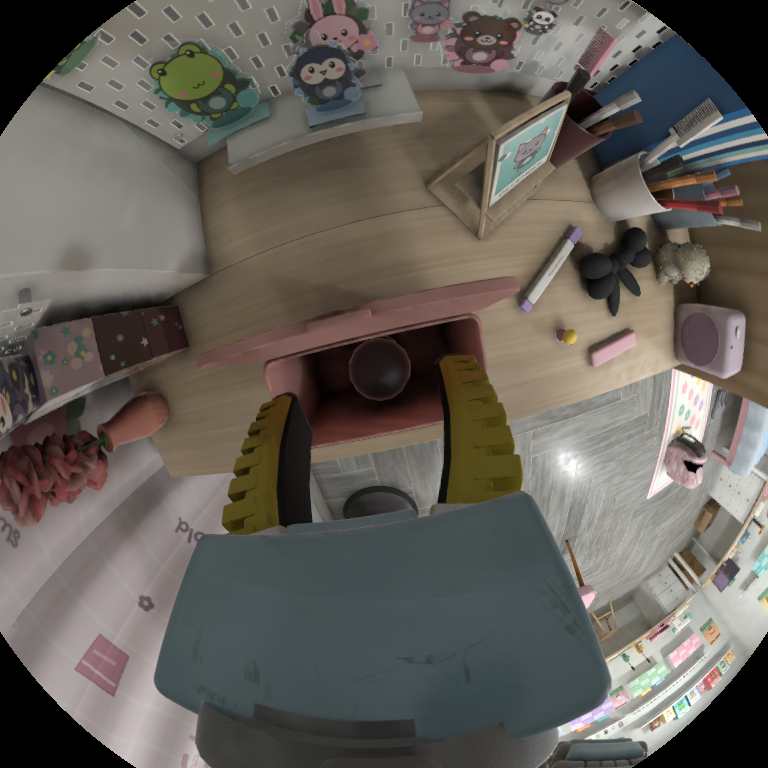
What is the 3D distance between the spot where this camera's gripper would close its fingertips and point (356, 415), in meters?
0.09

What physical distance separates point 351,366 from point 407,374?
4.4 cm

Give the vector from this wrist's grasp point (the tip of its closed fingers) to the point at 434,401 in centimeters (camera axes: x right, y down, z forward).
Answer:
(4.8, 0.5, 7.9)

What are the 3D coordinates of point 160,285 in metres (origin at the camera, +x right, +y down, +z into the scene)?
(-0.251, -0.111, 0.224)

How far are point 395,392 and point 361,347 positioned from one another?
0.04 meters

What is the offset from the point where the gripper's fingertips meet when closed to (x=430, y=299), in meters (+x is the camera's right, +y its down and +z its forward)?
(0.025, -0.040, -0.043)

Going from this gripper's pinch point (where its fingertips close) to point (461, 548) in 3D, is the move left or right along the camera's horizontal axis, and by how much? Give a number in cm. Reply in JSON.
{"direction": "right", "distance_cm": 2.0}

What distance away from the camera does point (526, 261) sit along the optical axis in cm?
26.7

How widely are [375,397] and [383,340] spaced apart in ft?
0.15

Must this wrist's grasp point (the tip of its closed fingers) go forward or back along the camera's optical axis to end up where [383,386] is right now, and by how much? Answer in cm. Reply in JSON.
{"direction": "forward", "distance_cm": 6.4}

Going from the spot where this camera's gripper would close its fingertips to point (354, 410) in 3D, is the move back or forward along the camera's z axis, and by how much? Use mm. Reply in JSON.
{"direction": "forward", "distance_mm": 101}

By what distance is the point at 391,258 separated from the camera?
27.2 centimetres

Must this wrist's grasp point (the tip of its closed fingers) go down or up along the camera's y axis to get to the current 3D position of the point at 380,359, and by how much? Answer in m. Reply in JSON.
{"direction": "up", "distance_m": 0.027}

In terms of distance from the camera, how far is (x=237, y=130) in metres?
0.17

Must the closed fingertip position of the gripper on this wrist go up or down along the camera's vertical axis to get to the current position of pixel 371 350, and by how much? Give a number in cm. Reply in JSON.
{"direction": "up", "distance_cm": 3.4}

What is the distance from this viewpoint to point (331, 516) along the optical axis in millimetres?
1289

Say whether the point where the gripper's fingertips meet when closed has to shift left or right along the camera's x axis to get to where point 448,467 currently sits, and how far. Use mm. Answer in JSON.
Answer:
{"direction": "right", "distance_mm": 25}

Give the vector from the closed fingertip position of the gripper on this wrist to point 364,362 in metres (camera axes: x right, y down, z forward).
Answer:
(-0.007, -0.025, 0.064)

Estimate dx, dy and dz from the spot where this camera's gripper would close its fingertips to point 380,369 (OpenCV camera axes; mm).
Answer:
(5, -20, 60)

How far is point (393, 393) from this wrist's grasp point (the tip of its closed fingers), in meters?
0.08
